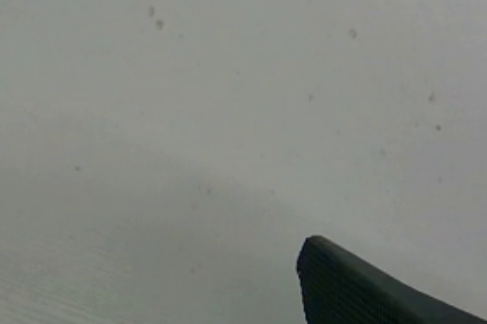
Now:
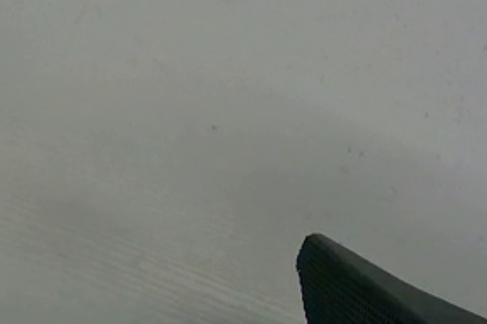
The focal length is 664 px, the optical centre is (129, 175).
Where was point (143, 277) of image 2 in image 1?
[13, 309]
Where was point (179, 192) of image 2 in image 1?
[45, 228]
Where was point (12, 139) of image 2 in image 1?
out of view
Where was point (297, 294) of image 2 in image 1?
[156, 318]
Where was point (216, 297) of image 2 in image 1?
out of view
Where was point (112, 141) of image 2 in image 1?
out of view
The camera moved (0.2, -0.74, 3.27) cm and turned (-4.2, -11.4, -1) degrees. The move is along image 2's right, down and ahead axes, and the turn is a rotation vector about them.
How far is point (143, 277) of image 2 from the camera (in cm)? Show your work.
Match in image 1: (13, 309)
Lens distortion: small
Corrected for the turn = (13, 309) rotated by (4.2, 11.4, 1) degrees = (145, 256)
Disparity in y = 256 - 277 = -21 px
Pixels from centre = 256 - 175 = 81 px
Depth = (focal length * move down - pixels from centre * move ahead) / disparity = (664 * (-0.74) - 81 * 3.27) / (-21) = (-491.36 - 264.87) / (-21) = -756.23 / (-21) = 36.0 cm
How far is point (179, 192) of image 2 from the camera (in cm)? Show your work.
Match in image 1: (45, 228)
Lens distortion: small
Corrected for the turn = (45, 228) rotated by (4.2, 11.4, 1) degrees = (177, 179)
Disparity in y = 179 - 192 = -13 px
Pixels from centre = 179 - 175 = 4 px
Depth = (focal length * move down - pixels from centre * move ahead) / disparity = (664 * (-0.74) - 4 * 3.27) / (-13) = (-491.36 - 13.08) / (-13) = -504.44 / (-13) = 38.8 cm
